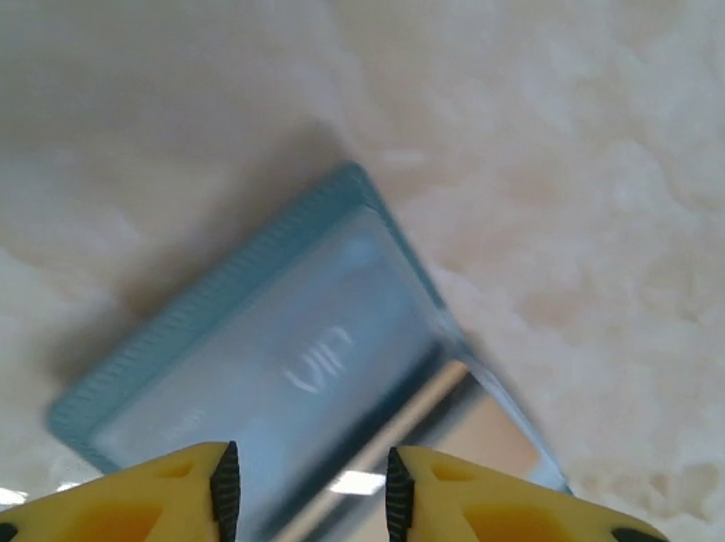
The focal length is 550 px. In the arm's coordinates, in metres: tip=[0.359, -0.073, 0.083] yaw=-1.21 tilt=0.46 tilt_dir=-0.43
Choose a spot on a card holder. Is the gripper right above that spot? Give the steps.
Card holder: at (277, 350)
Going straight down, the gripper lands at: (241, 370)
Gap right in the picture ≈ 0.010 m
Gap up in the picture ≈ 0.005 m
Picture right, in the arm's axes = (cos(yaw), sin(yaw)) = (cos(-1.21), sin(-1.21)) = (0.353, -0.936)
Picture up, in the arm's axes = (-sin(yaw), cos(yaw)) = (0.936, 0.353)
Move = gap right * picture right + gap up * picture up = 0.010 * (0.353, -0.936) + 0.005 * (0.936, 0.353) = (0.008, -0.008) m
Goal = tip + move = (0.359, -0.073) + (0.008, -0.008) = (0.367, -0.081) m
Distance to move = sqrt(0.008^2 + (-0.008)^2) = 0.011 m
Lined up (within 0.02 m)? 0.011 < 0.02, so yes
